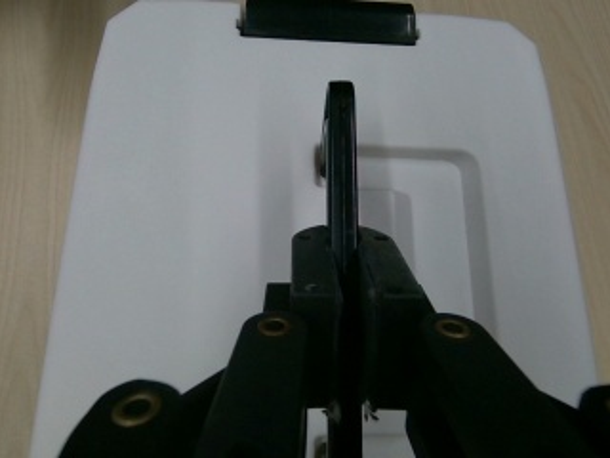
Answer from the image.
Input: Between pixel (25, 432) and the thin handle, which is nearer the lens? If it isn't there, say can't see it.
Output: the thin handle
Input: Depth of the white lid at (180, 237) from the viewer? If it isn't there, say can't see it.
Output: approx. 12.2 centimetres
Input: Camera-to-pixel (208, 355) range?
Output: approx. 10.9 centimetres
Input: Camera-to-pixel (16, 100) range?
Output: approx. 30.0 centimetres
